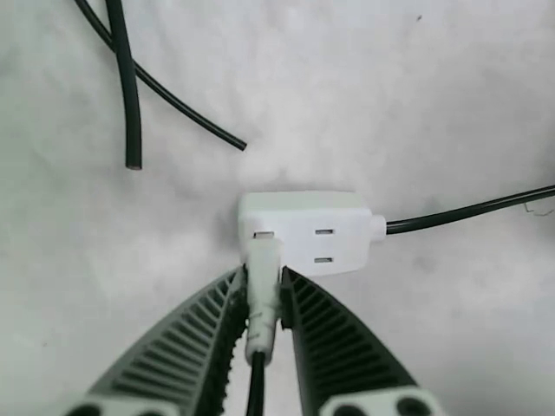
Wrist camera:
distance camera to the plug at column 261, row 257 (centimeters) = 12.9
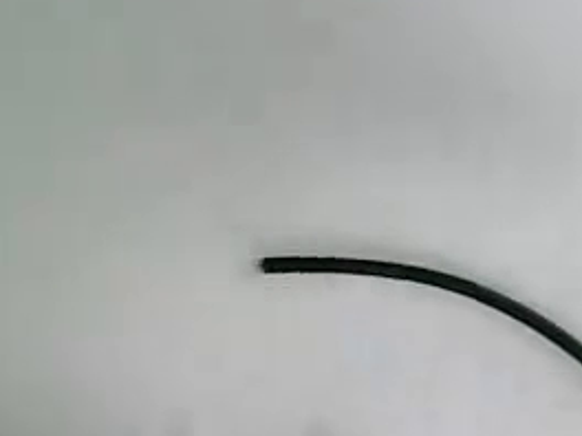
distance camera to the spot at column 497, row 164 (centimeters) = 19.8
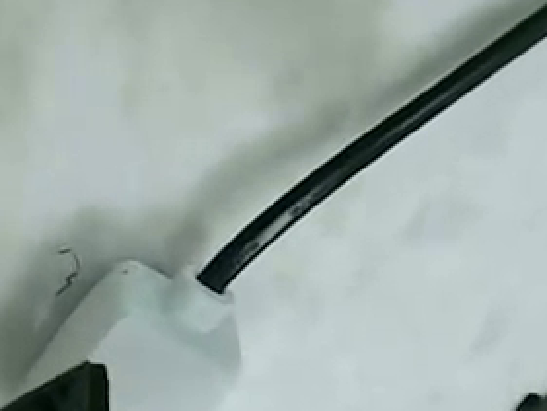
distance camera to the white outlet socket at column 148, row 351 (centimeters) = 14.8
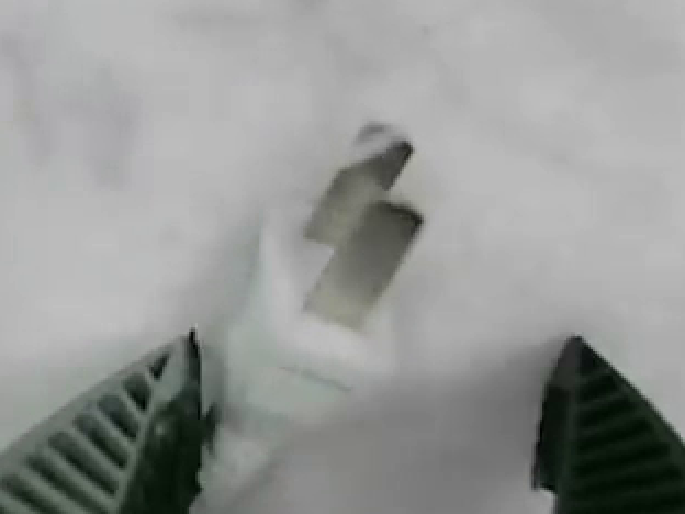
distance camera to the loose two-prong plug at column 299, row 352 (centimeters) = 12.9
